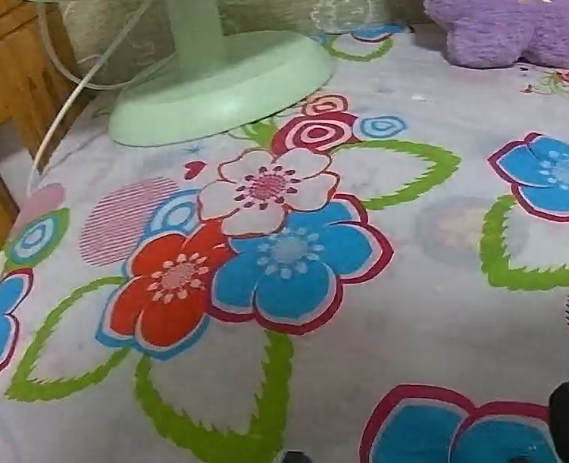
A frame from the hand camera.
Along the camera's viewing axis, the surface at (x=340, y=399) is 13.4 centimeters out.
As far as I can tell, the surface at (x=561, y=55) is 30.2 centimeters from the camera.
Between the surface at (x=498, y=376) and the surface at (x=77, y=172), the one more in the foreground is the surface at (x=498, y=376).
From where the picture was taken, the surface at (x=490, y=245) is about 17.1 centimeters away.
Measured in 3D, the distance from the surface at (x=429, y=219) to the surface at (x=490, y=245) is 2.9 centimeters.
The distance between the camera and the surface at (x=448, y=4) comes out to 30.8 centimeters.
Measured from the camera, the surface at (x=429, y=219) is 19.0 centimeters away.
